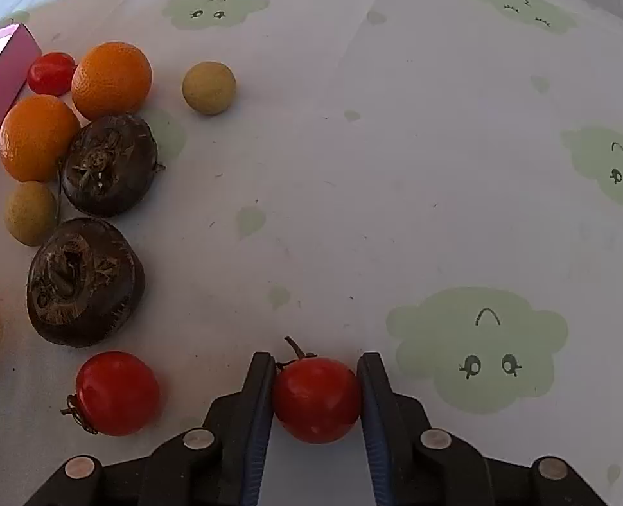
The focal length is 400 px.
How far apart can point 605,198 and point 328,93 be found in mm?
133

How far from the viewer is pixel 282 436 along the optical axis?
11.7 cm

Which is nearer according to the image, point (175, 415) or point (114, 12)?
point (175, 415)

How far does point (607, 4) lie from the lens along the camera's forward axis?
0.622 ft

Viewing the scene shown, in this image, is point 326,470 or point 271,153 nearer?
point 326,470

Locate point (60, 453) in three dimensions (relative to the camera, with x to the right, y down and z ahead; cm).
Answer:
(-9.7, 7.6, 11.4)

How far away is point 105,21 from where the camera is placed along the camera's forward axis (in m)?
0.202

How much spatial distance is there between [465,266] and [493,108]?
79 millimetres

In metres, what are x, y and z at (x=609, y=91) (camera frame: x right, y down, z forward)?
(0.165, -0.091, 0.160)

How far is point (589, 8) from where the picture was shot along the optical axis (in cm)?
18.7

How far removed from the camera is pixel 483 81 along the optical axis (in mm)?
163

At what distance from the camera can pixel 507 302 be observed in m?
0.128

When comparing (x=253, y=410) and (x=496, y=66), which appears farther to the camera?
(x=496, y=66)

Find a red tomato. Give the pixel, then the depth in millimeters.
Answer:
(316, 401), 99 millimeters

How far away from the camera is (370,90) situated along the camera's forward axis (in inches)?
6.41

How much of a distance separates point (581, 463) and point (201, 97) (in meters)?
0.209

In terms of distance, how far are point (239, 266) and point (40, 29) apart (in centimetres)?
26.2

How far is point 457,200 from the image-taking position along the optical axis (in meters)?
0.142
